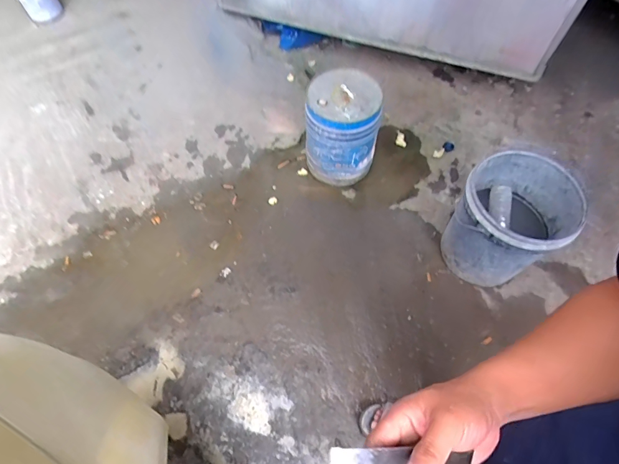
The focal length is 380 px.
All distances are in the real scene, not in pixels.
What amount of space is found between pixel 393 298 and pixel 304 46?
1396 mm

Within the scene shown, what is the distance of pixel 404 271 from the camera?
1.355 meters

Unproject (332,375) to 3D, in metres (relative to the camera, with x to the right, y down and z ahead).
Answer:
(0.072, 0.443, 1.168)

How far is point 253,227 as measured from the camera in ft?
4.773

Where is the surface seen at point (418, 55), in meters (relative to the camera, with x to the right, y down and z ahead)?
(0.477, -0.771, 1.654)

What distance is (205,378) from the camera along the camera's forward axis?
1170mm

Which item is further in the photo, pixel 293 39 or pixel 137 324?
pixel 293 39

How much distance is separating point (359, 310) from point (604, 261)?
0.905m

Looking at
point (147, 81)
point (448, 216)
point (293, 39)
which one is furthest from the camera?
point (293, 39)

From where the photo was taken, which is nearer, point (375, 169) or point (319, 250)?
point (319, 250)

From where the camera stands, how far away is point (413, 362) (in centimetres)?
118.3

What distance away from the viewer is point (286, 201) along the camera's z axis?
149.9 cm

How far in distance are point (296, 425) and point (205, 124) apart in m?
1.229

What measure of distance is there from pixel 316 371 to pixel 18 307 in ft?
3.498

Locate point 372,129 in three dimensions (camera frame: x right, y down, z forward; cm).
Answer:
(21.7, -35.5, 131.3)

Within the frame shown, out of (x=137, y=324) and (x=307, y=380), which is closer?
(x=307, y=380)

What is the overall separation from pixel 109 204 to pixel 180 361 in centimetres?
70.7

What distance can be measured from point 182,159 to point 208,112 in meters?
0.246

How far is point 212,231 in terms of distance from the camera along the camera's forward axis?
56.95 inches

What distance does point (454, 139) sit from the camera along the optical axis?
5.579ft

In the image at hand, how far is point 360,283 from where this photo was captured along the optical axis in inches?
52.31

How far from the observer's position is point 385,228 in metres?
1.424

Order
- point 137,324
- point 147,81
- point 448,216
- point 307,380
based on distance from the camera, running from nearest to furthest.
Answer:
point 307,380 → point 137,324 → point 448,216 → point 147,81
